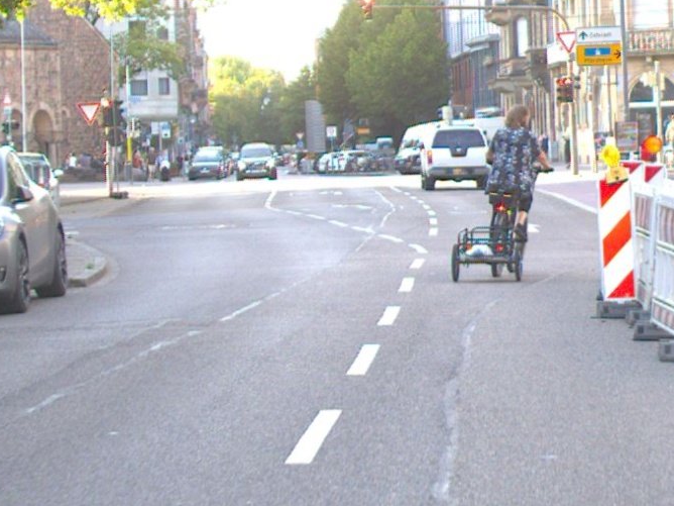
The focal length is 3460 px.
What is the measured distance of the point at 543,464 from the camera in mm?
15901

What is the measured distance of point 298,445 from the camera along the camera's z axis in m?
16.7

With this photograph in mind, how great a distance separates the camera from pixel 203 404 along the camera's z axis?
1944 centimetres

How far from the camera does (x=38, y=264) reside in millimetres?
32240

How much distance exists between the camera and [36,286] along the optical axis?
3218 cm

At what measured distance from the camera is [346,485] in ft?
49.2

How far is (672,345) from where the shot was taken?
2463cm
